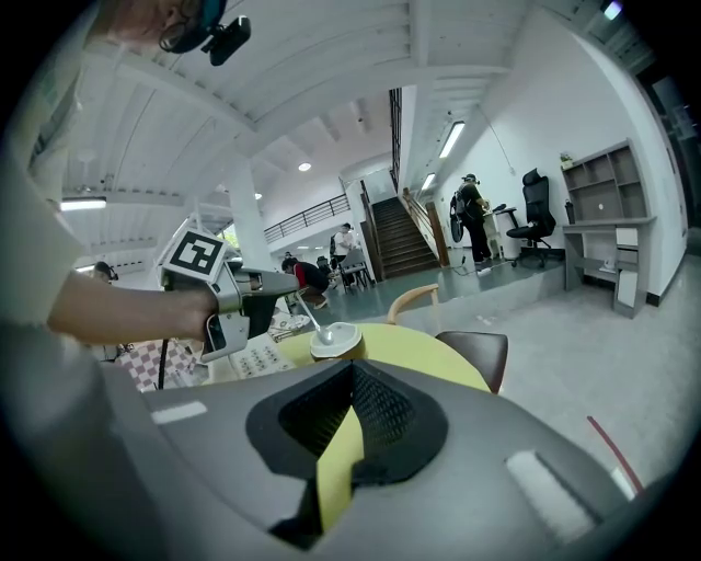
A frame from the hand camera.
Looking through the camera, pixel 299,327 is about 142.5 cm away.
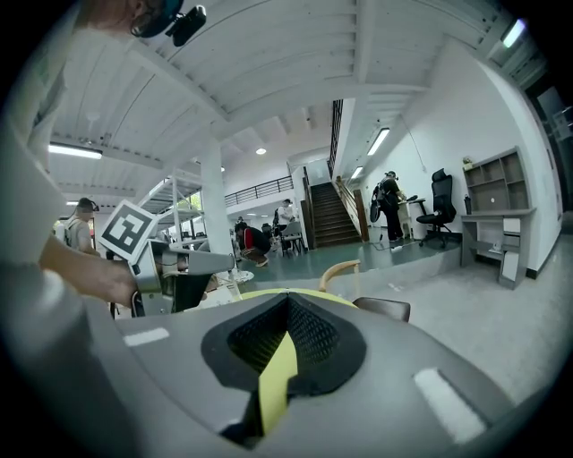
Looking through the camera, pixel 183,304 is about 15.6 cm away.
